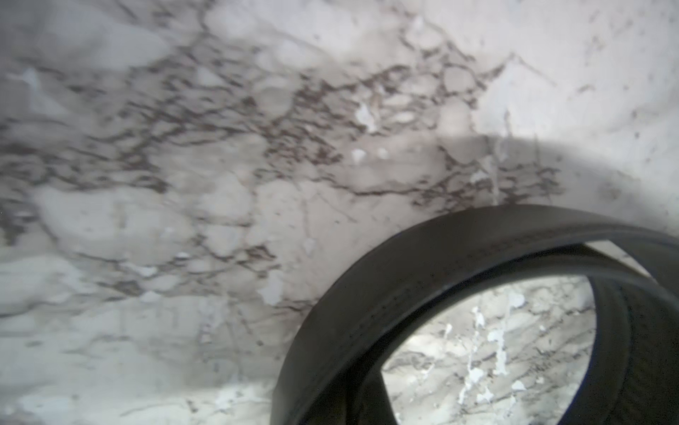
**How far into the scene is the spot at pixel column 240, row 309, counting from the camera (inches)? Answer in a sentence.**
It's roughly 3.4 inches from the lens.

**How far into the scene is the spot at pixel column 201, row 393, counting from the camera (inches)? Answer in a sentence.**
It's roughly 3.6 inches from the lens.

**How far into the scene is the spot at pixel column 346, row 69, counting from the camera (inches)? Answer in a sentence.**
It's roughly 3.0 inches from the lens.

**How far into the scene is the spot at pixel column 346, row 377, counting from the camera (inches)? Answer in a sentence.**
It's roughly 2.9 inches from the lens.

